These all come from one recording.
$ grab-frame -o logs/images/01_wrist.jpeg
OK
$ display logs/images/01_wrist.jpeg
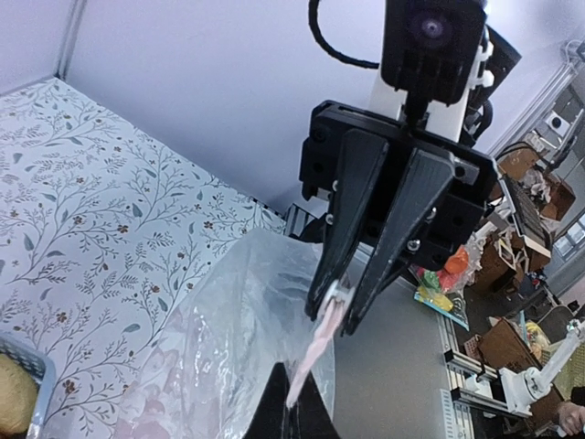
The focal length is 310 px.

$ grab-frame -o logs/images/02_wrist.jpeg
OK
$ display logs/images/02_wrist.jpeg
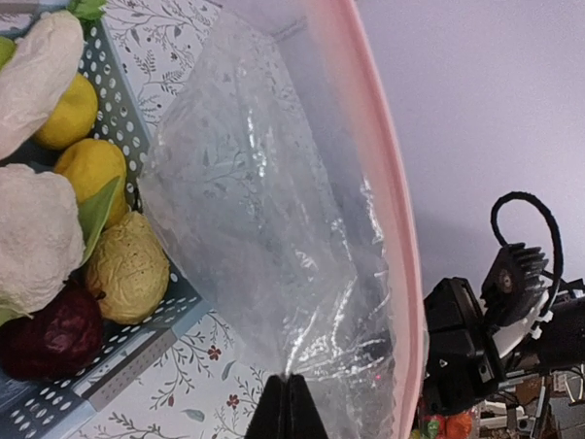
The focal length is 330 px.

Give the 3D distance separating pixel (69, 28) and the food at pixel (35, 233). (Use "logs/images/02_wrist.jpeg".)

I get 14.6 cm.

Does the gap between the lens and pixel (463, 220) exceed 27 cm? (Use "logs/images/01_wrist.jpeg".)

no

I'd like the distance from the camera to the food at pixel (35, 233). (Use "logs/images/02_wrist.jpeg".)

About 14.1 cm from the camera.

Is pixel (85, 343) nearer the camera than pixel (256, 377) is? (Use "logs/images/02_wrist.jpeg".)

yes

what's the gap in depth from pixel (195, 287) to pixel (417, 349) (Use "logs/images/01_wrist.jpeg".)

18.0 cm behind.

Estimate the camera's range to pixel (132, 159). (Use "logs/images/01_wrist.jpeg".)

Roughly 56.2 cm from the viewpoint.

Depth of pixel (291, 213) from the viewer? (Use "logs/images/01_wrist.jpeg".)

Looks like 73.5 cm.

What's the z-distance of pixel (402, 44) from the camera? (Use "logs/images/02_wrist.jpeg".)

It's 68.3 cm away.

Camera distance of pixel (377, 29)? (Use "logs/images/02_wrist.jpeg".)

Its depth is about 70.5 cm.

